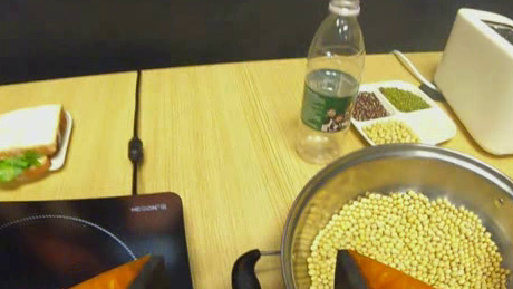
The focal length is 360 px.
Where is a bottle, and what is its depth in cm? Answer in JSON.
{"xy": [338, 47], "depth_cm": 35.8}
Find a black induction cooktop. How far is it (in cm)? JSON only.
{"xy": [21, 250], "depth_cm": 27.2}
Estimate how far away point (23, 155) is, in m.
0.40
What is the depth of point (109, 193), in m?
0.41
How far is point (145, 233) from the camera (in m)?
0.31
